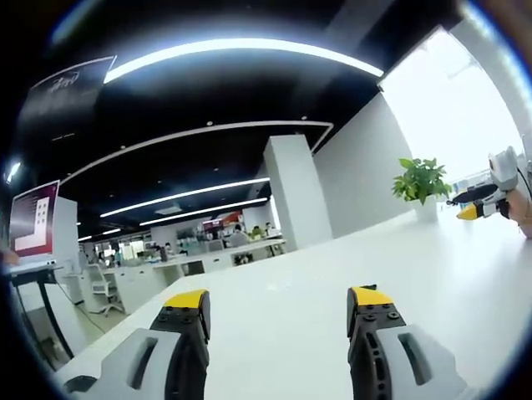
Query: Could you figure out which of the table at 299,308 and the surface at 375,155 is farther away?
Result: The surface at 375,155
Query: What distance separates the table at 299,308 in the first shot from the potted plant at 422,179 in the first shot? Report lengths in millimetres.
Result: 829 mm
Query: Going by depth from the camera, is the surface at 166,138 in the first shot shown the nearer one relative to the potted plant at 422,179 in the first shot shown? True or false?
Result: False
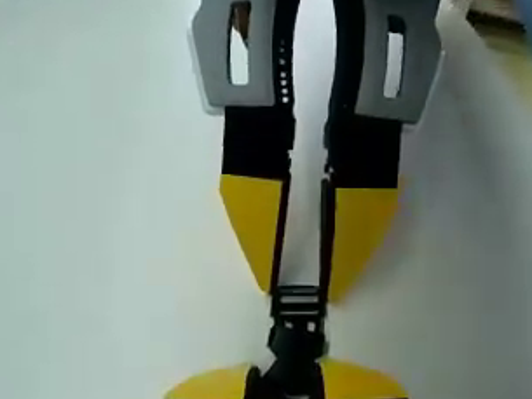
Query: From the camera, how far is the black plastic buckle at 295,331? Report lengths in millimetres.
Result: 126 mm
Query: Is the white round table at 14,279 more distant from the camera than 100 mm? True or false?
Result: True
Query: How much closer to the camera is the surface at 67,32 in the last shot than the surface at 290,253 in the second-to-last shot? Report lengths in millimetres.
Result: 689 mm
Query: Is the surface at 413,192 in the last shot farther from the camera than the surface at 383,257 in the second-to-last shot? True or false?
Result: False
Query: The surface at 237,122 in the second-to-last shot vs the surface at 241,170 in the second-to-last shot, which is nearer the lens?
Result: The surface at 237,122 in the second-to-last shot
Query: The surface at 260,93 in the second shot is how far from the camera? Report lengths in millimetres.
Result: 105 mm
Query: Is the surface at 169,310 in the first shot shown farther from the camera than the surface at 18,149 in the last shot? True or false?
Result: False
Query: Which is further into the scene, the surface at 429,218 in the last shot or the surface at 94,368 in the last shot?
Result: The surface at 429,218 in the last shot
